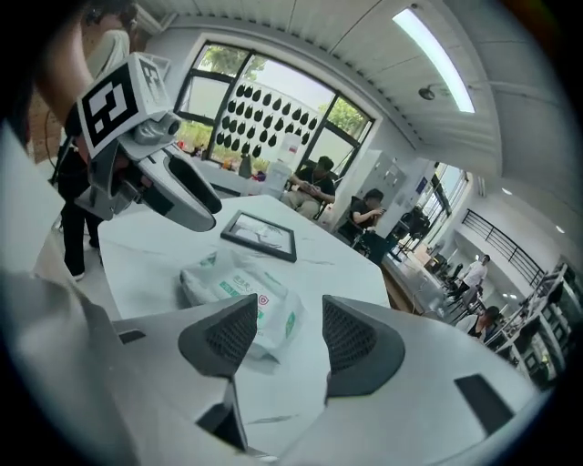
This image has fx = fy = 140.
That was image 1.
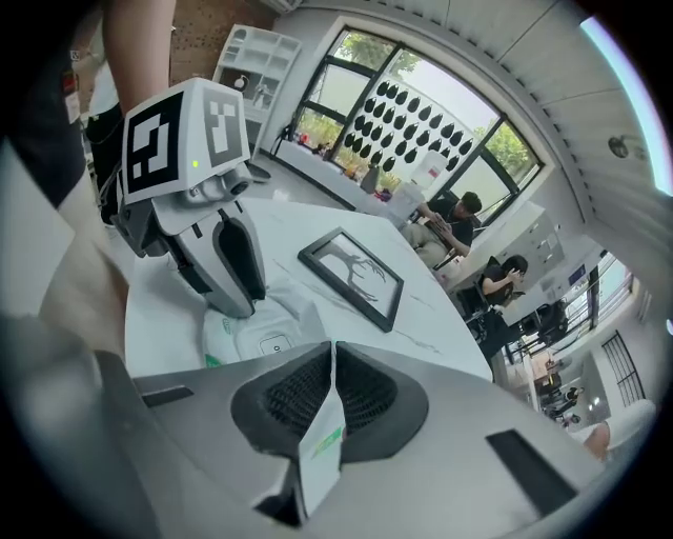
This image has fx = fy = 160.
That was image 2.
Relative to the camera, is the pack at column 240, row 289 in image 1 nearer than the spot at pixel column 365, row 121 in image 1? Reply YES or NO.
YES
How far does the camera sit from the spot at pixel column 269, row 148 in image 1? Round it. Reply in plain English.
The spot at pixel column 269, row 148 in image 1 sits 2.3 m from the camera.
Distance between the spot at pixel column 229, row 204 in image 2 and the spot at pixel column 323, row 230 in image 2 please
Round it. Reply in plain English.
The straight-line distance between the spot at pixel column 229, row 204 in image 2 and the spot at pixel column 323, row 230 in image 2 is 0.2 m.
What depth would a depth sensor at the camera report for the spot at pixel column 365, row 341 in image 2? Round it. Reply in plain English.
The camera is separated from the spot at pixel column 365, row 341 in image 2 by 0.2 m.
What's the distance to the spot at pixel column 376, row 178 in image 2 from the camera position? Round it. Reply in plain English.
The depth of the spot at pixel column 376, row 178 in image 2 is 2.1 m.
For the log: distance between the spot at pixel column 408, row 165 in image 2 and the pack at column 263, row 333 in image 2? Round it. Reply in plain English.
Going straight from the spot at pixel column 408, row 165 in image 2 to the pack at column 263, row 333 in image 2 covers 2.6 m.
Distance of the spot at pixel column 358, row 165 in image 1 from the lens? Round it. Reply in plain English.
From where the picture was taken, the spot at pixel column 358, row 165 in image 1 is about 2.3 m away.
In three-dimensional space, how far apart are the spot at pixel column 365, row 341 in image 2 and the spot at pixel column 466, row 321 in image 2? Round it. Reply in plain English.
The distance from the spot at pixel column 365, row 341 in image 2 to the spot at pixel column 466, row 321 in image 2 is 1.7 m.
